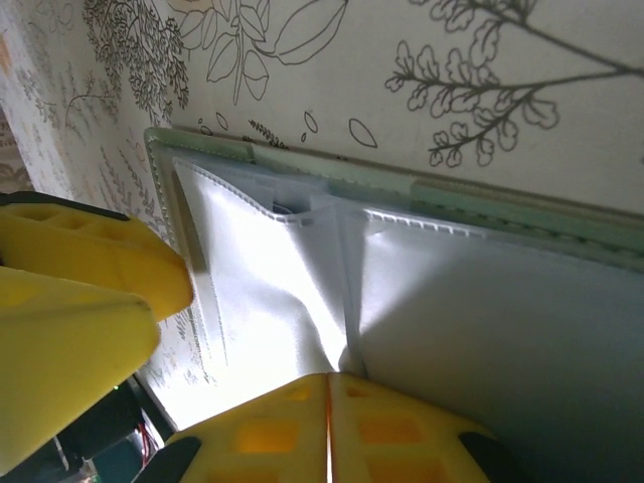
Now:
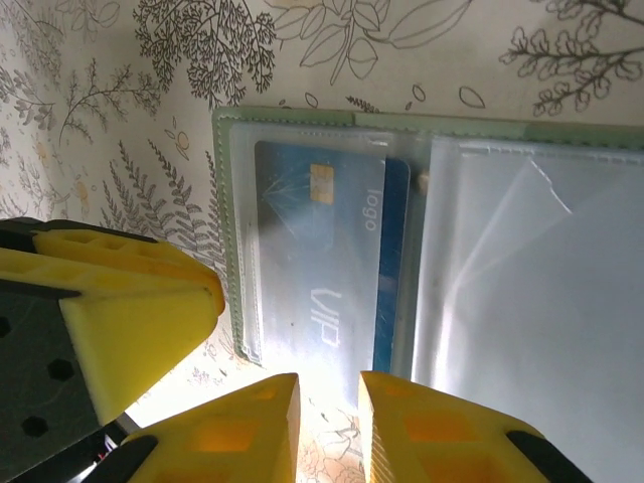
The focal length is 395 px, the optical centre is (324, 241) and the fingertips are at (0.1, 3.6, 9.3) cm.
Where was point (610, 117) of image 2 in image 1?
[520, 179]
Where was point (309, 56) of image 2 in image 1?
[212, 70]
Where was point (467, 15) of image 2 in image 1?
[345, 22]
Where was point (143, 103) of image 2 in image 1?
[107, 110]
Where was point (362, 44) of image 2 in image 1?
[253, 58]
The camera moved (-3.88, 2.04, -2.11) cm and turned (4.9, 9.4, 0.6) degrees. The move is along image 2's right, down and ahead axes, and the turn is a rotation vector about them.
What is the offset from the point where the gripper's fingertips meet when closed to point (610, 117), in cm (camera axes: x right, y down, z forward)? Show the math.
Match in image 1: (520, 179)
Lens distortion: small
Without the rotation = (520, 179) rotated by (-4.9, -9.4, -0.6) degrees = (443, 215)
Parallax in x = 443 − 610 = -167 px
Pixels from centre = 443 − 324 = 119 px
Depth = (focal length × move right − pixels from centre × move ahead) / parallax = (395 × (-3.88) − 119 × (-2.11)) / (-167) = (-1532.6 − (-251.09)) / (-167) = -1281.51 / (-167) = 7.7 cm
Right of the camera = (x − centre x) × depth / focal length = (610 − 324) × 7.7 / 395 = 5.6 cm
Down from the camera = (y − centre y) × depth / focal length = (117 − 241) × 7.7 / 395 = -2.4 cm
Offset = (right, down, depth) − fingertips = (5.6, -2.4, 7.7) − (0.1, 3.6, 9.3) = (5.5, -6.0, -1.6) cm
Between the fingers? no
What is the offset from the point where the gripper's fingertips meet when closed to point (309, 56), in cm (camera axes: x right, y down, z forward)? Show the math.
Match in image 1: (212, 70)
Lens distortion: small
Without the rotation = (212, 70) rotated by (-4.9, -9.4, -0.6) degrees = (141, 101)
Parallax in x = 141 − 309 = -168 px
Pixels from centre = 141 − 324 = -183 px
Depth = (focal length × move right − pixels from centre × move ahead) / parallax = (395 × (-3.88) − (-183) × (-2.11)) / (-168) = (-1532.6 − 386.13) / (-168) = -1918.73 / (-168) = 11.4 cm
Right of the camera = (x − centre x) × depth / focal length = (309 − 324) × 11.4 / 395 = -0.4 cm
Down from the camera = (y − centre y) × depth / focal length = (56 − 241) × 11.4 / 395 = -5.3 cm
Offset = (right, down, depth) − fingertips = (-0.4, -5.3, 11.4) − (0.1, 3.6, 9.3) = (-0.5, -8.9, 2.1) cm
Between the fingers? no
